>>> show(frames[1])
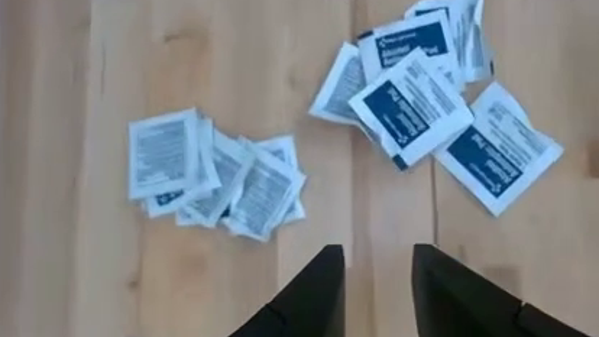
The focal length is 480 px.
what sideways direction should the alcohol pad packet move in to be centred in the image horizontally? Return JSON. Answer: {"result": "left"}
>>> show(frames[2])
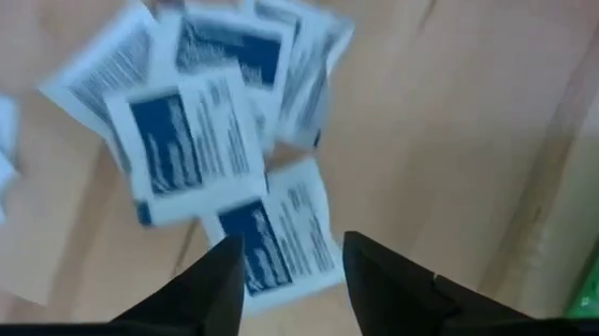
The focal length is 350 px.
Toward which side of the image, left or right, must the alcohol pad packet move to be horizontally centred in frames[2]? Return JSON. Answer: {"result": "right"}
